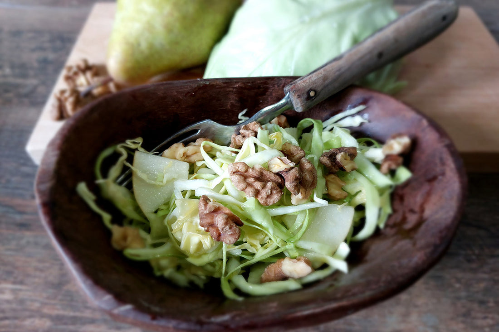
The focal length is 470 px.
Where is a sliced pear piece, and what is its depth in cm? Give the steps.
Location: (155, 174)
Edges: (140, 208), (168, 158)
Apparent span = √((168 − 140)² + (208 − 158)²) = 57 px
Real span ≈ 2.8 cm
Distance = focal length × real span ÷ apparent span = 470 × 2.8 ÷ 57 = 23.1 cm
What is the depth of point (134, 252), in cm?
20.7
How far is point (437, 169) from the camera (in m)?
0.225
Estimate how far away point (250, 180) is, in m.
0.224
